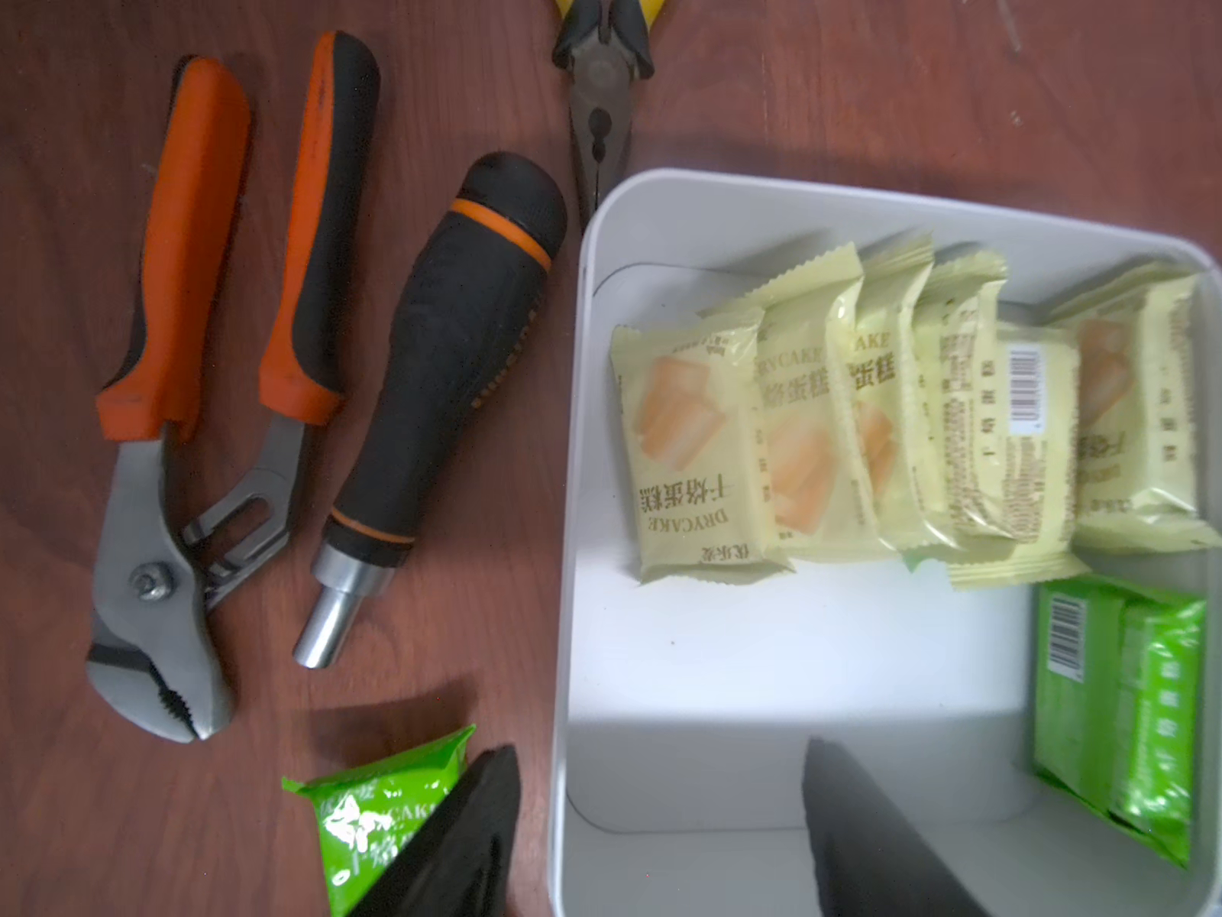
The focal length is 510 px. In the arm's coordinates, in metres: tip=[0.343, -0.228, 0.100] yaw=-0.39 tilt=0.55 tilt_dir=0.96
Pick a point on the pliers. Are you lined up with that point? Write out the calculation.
Pliers: at (160, 587)
Where the gripper would land: (635, 638)
Gap right in the image ≈ -0.140 m
Gap up in the image ≈ 0.022 m
Image right, in the arm's axes = (cos(yaw), sin(yaw)) = (cos(-0.39), sin(-0.39)) = (0.925, -0.380)
Image up, in the arm's axes = (-sin(yaw), cos(yaw)) = (0.380, 0.925)
Move = gap right × image right + gap up × image up = -0.140 × (0.925, -0.380) + 0.022 × (0.380, 0.925) = (-0.121, 0.074) m
Goal = tip + move = (0.343, -0.228) + (-0.121, 0.074) = (0.222, -0.154) m
Distance to move = √((-0.121)² + 0.074²) = 0.142 m
Lined up (within 0.02 m)? 0.142 ≥ 0.02, so no
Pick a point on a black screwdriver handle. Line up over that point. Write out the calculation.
Black screwdriver handle: at (470, 297)
Where the gripper would land: (635, 638)
Gap right in the image ≈ -0.050 m
Gap up in the image ≈ 0.098 m
Image right, in the arm's axes = (cos(yaw), sin(yaw)) = (cos(-0.39), sin(-0.39)) = (0.925, -0.380)
Image up, in the arm's axes = (-sin(yaw), cos(yaw)) = (0.380, 0.925)
Move = gap right × image right + gap up × image up = -0.050 × (0.925, -0.380) + 0.098 × (0.380, 0.925) = (-0.009, 0.110) m
Goal = tip + move = (0.343, -0.228) + (-0.009, 0.110) = (0.334, -0.118) m
Distance to move = √((-0.009)² + 0.110²) = 0.110 m
Lined up to begin with (within 0.02 m)? 0.110 ≥ 0.02, so no
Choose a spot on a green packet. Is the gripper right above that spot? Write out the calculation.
Green packet: at (373, 804)
Where the gripper would land: (635, 638)
Gap right in the image ≈ -0.079 m
Gap up in the image ≈ -0.039 m
Image right, in the arm's axes = (cos(yaw), sin(yaw)) = (cos(-0.39), sin(-0.39)) = (0.925, -0.380)
Image up, in the arm's axes = (-sin(yaw), cos(yaw)) = (0.380, 0.925)
Move = gap right × image right + gap up × image up = -0.079 × (0.925, -0.380) + (-0.039) × (0.380, 0.925) = (-0.088, -0.006) m
Goal = tip + move = (0.343, -0.228) + (-0.088, -0.006) = (0.255, -0.234) m
Distance to move = √((-0.088)² + (-0.006)²) = 0.088 m
Lined up (within 0.02 m)? 0.088 ≥ 0.02, so no
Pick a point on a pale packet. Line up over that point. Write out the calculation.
Pale packet: at (684, 374)
Where the gripper would land: (635, 638)
Gap right in the image ≈ 0.012 m
Gap up in the image ≈ 0.081 m
Image right, in the arm's axes = (cos(yaw), sin(yaw)) = (cos(-0.39), sin(-0.39)) = (0.925, -0.380)
Image up, in the arm's axes = (-sin(yaw), cos(yaw)) = (0.380, 0.925)
Move = gap right × image right + gap up × image up = 0.012 × (0.925, -0.380) + 0.081 × (0.380, 0.925) = (0.042, 0.070) m
Goal = tip + move = (0.343, -0.228) + (0.042, 0.070) = (0.385, -0.158) m
Distance to move = √(0.042² + 0.070²) = 0.082 m
Lined up to begin with (within 0.02 m)? 0.082 ≥ 0.02, so no
